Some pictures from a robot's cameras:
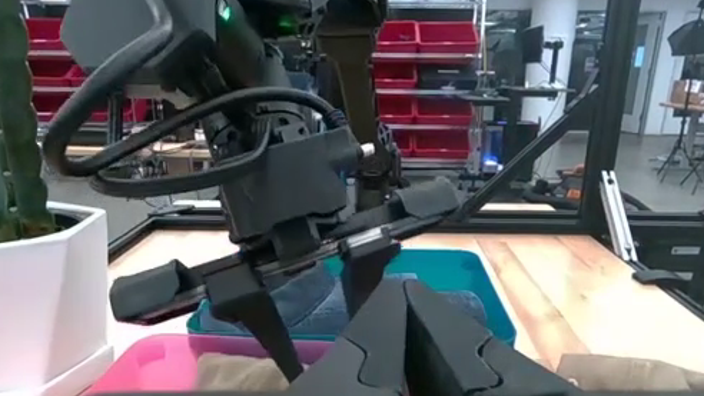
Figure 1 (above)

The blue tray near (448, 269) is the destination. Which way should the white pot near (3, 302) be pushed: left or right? Right.
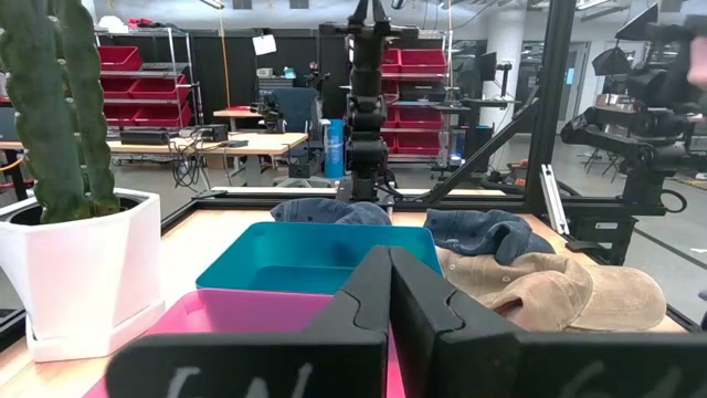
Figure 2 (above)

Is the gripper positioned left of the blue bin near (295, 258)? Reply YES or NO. NO.
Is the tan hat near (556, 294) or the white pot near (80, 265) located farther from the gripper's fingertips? The white pot.
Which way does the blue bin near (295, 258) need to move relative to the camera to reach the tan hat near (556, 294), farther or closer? Closer.
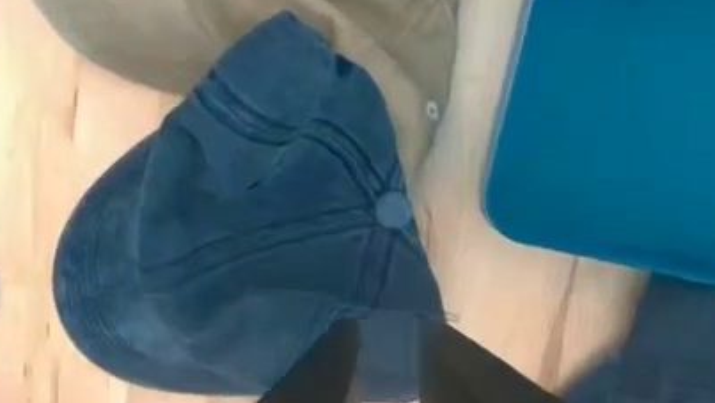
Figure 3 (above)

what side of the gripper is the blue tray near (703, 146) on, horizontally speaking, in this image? Right.
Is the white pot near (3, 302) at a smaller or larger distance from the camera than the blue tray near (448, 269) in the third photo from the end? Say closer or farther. Closer.
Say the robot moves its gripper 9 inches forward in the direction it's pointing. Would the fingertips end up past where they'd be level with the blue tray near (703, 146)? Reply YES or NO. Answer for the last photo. YES.
